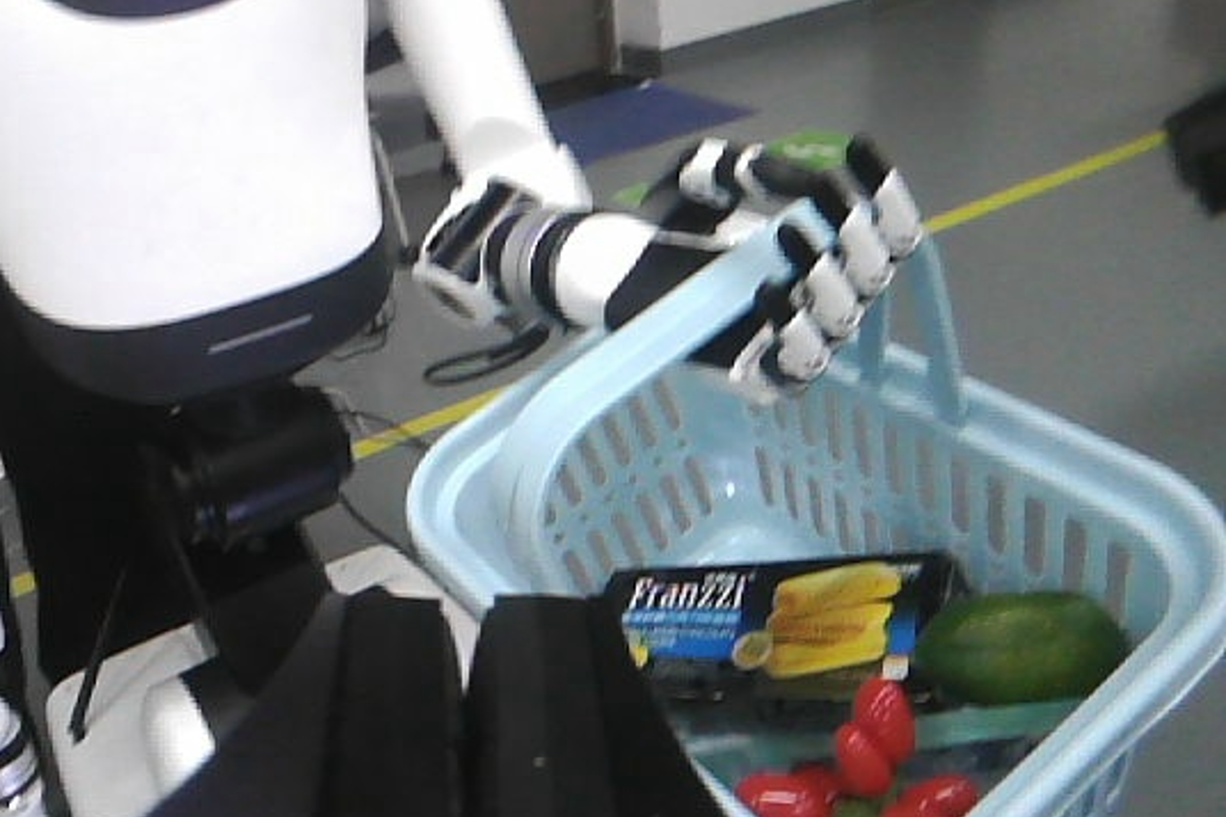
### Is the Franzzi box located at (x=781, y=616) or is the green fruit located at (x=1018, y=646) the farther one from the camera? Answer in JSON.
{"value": "Franzzi box"}

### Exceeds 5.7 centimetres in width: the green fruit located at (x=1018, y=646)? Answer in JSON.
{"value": false}

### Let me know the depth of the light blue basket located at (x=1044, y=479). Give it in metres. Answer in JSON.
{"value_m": 0.466}

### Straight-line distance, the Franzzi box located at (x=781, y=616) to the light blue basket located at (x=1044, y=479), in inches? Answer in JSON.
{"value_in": 5.4}

